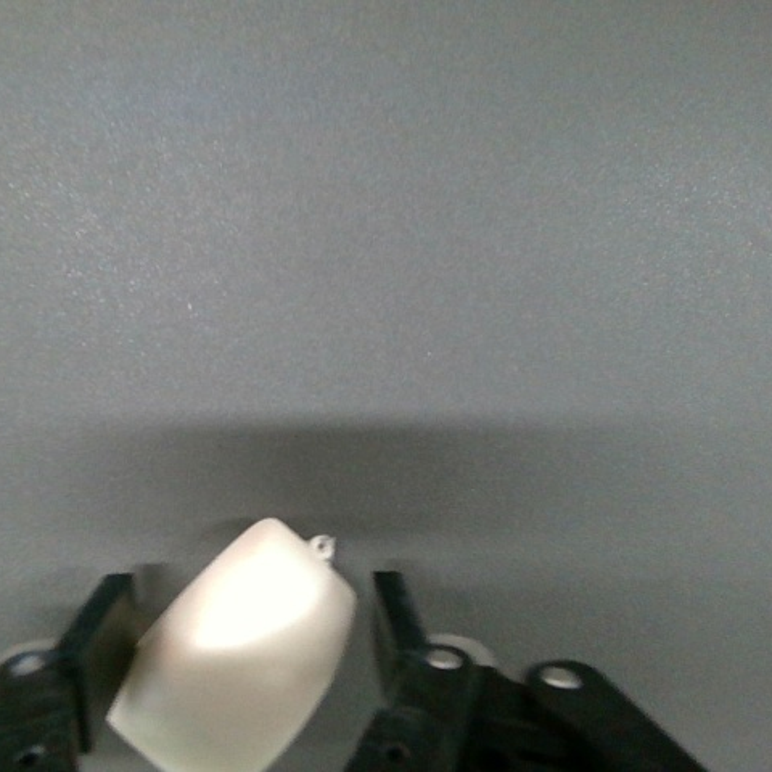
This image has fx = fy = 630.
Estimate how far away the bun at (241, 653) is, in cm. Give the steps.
Real size ≈ 4.0 cm
Edge pixels: (175, 600), (314, 711)
Size in the image = √((314 − 175)² + (711 − 600)²) = 178 px
Distance from the camera = focal length × real size ÷ size in the image = 630 × 4.0 ÷ 178 = 14.2 cm
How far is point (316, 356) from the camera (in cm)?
16.0
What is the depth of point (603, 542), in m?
0.170
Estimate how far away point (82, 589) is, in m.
0.160
